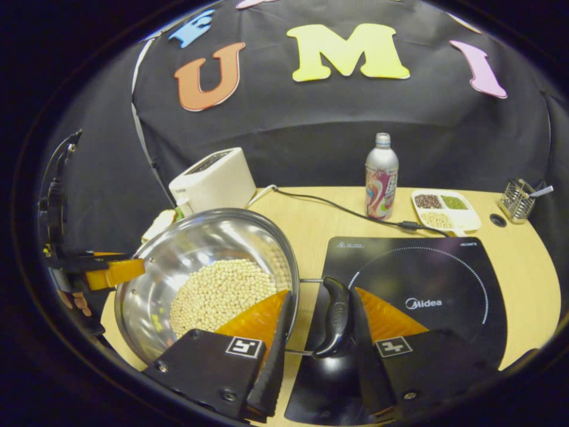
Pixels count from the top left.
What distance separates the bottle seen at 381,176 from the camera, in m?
0.312m
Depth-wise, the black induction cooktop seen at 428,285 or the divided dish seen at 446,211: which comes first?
the black induction cooktop
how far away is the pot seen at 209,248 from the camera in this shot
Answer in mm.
263mm
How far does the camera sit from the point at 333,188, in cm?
52.6cm
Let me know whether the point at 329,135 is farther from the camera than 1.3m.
no
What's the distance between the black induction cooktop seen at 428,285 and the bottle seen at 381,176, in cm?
23.1cm
